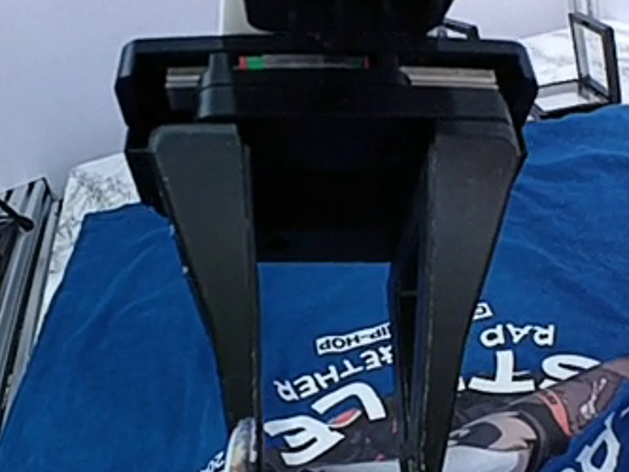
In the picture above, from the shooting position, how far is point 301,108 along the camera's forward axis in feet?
0.447

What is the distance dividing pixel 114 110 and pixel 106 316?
383 millimetres

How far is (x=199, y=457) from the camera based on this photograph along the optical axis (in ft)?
0.907

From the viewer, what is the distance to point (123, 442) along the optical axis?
0.294m

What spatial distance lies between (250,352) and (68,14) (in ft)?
2.092

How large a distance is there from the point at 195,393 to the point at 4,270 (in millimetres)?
293

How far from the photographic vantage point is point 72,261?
468 mm

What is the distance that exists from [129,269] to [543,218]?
0.281m

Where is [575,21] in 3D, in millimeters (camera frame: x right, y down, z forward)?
(239, -190, 531)

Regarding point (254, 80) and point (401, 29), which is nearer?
point (401, 29)

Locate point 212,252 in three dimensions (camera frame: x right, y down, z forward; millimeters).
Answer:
(-20, 3, 126)

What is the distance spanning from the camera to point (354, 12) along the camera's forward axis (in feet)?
0.335

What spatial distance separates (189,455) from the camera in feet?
0.916

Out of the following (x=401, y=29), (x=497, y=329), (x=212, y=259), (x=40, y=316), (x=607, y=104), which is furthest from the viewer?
(x=607, y=104)

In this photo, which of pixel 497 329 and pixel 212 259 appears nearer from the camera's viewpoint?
pixel 212 259

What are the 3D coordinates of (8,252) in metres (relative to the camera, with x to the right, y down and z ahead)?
(-0.279, 0.015, 0.545)

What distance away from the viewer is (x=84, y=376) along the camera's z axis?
34.4 cm

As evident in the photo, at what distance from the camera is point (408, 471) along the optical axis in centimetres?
13.2

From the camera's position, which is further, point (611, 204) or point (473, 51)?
point (611, 204)

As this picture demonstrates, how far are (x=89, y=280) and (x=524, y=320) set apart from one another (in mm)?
293

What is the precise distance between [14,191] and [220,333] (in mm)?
667

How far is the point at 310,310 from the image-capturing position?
0.361 meters

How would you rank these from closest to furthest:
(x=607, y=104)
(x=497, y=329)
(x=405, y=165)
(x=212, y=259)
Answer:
(x=212, y=259)
(x=405, y=165)
(x=497, y=329)
(x=607, y=104)
